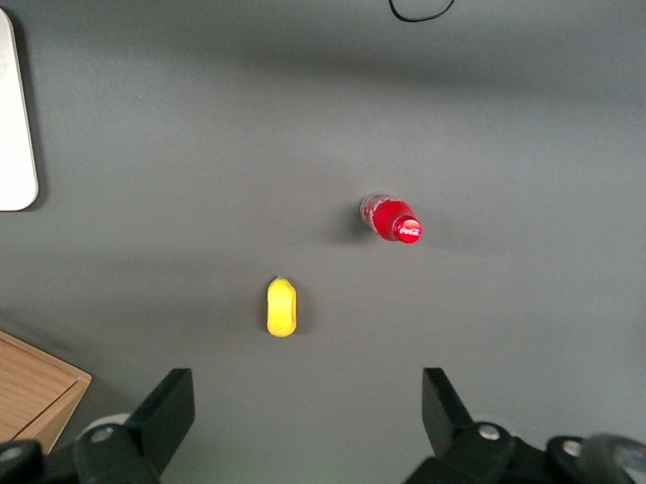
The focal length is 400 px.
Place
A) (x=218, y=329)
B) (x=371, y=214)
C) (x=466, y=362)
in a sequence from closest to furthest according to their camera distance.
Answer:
(x=371, y=214)
(x=218, y=329)
(x=466, y=362)

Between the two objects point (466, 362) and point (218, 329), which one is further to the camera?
point (466, 362)

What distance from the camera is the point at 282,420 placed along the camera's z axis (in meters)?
0.66

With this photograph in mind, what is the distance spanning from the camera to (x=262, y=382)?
2.112 ft

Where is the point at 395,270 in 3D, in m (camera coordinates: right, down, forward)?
(0.102, 0.049, 0.619)

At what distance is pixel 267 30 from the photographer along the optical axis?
0.54 m

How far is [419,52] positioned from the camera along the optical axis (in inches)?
22.05

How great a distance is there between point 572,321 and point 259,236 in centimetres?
52.8

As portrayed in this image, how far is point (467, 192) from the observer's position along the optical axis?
0.60m

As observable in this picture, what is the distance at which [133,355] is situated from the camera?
2.038 ft

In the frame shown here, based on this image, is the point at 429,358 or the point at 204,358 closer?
the point at 204,358

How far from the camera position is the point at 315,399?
0.66 metres

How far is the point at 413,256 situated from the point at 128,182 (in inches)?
16.83

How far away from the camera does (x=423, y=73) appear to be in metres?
0.57

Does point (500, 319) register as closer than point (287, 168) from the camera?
No

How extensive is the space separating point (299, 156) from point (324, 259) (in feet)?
0.52

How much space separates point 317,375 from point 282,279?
0.18 meters

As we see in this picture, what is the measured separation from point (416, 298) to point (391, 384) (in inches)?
6.08

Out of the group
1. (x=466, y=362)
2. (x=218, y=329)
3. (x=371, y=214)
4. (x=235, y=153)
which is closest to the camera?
(x=371, y=214)

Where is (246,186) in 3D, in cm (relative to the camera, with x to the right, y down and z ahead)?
(-11.9, -7.7, 57.8)

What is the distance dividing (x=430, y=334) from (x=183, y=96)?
514 mm

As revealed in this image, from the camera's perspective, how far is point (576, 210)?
2.047 feet

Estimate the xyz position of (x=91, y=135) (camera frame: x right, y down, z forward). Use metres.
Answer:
(-0.323, -0.141, 0.548)
